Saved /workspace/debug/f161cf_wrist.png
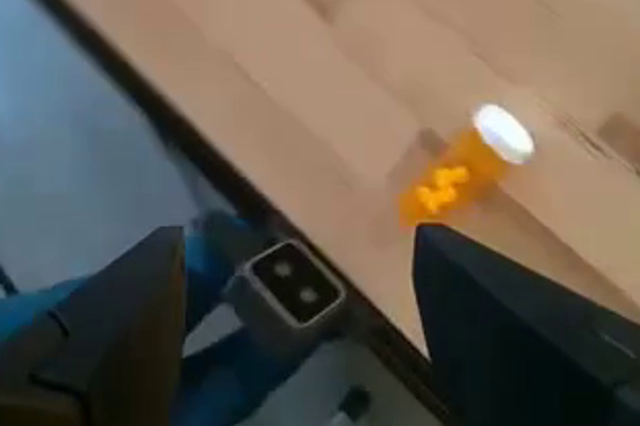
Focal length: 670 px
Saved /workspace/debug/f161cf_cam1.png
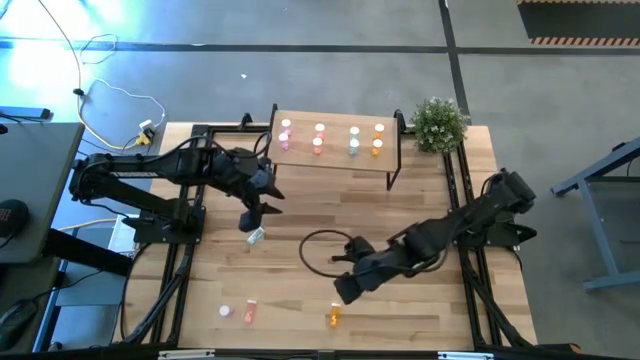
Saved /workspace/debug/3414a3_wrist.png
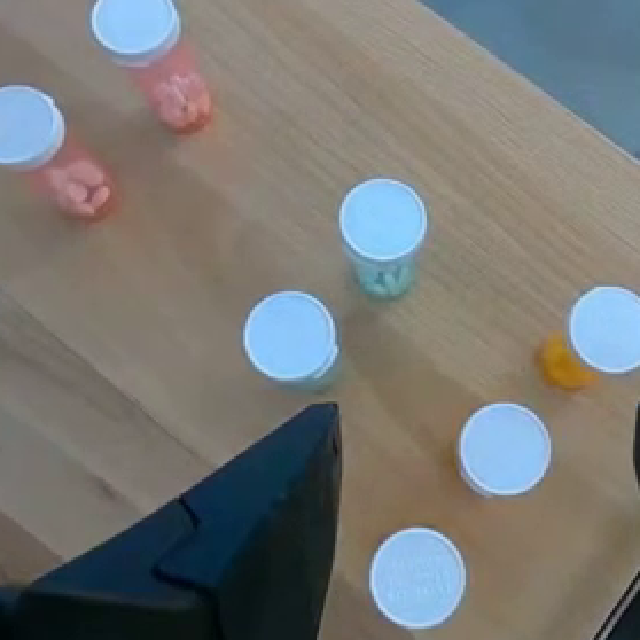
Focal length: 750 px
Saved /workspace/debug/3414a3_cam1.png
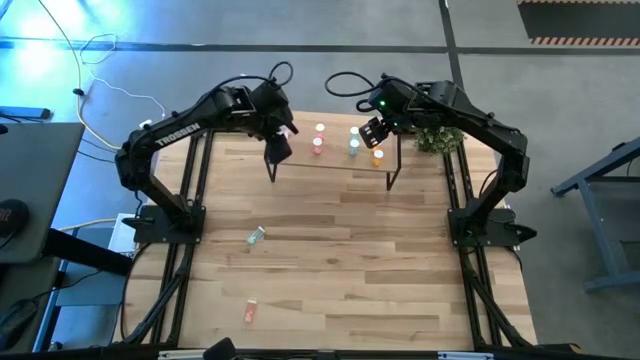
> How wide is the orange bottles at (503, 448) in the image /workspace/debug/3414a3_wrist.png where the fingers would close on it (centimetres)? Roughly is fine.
3
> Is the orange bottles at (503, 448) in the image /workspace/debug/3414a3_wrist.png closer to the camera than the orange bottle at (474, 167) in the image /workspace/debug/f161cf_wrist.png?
Yes
